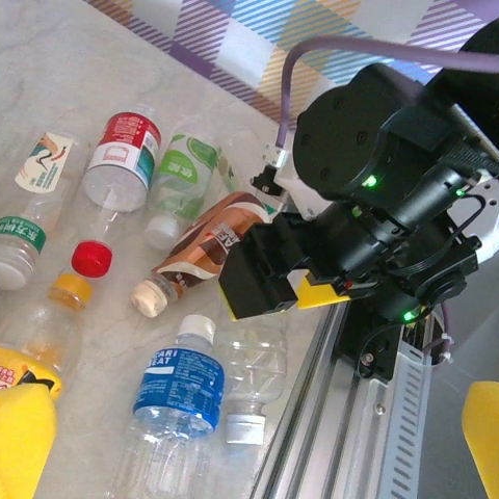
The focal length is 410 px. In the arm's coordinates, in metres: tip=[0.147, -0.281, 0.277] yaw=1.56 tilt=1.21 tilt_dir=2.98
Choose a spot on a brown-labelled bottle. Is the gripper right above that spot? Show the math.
Brown-labelled bottle: at (204, 251)
Going straight down, the gripper lands: below the picture
Gap right in the picture: about 0.030 m
Gap up in the picture: about 0.222 m
Picture right, in the arm's axes = (cos(yaw), sin(yaw)) = (cos(1.56), sin(1.56)) = (0.011, 1.000)
Picture up, in the arm's axes = (-sin(yaw), cos(yaw)) = (-1.000, 0.011)
Move = gap right * picture right + gap up * picture up = 0.030 * (0.011, 1.000) + 0.222 * (-1.000, 0.011) = (-0.222, 0.032) m
New position = tip + move = (0.147, -0.281) + (-0.222, 0.032) = (-0.075, -0.249) m
Distance to move = sqrt((-0.222)^2 + 0.032^2) = 0.224 m
Lined up (within 0.02 m)? 0.224 >= 0.02, so no
